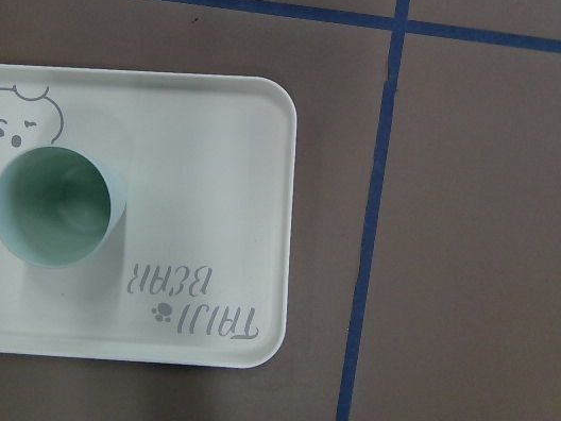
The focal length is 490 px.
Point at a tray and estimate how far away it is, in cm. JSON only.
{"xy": [186, 285], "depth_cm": 38.4}
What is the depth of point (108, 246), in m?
0.39
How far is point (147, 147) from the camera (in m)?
0.39
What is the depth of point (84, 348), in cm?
38.2
